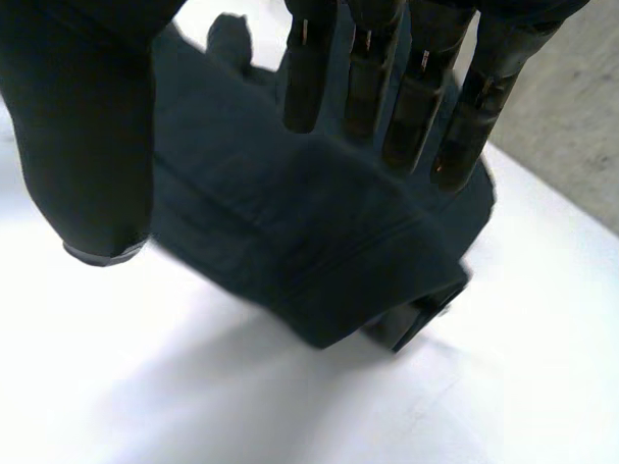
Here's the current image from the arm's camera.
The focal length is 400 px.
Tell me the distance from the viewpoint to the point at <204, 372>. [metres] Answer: 0.204
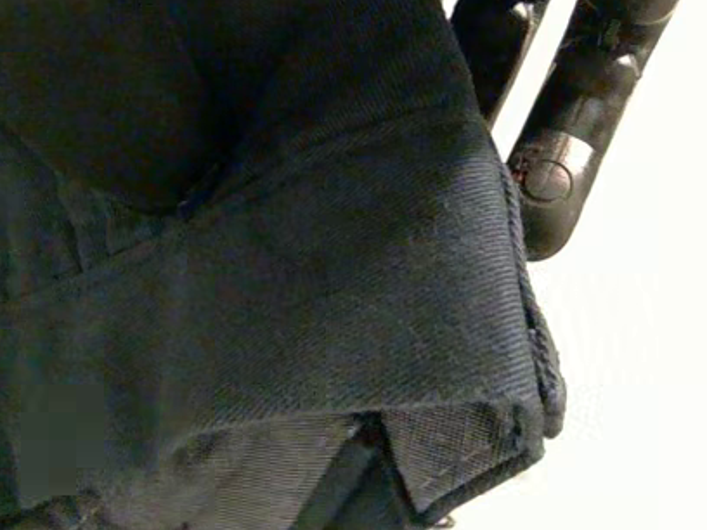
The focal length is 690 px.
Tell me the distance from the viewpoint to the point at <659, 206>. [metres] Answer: 0.521
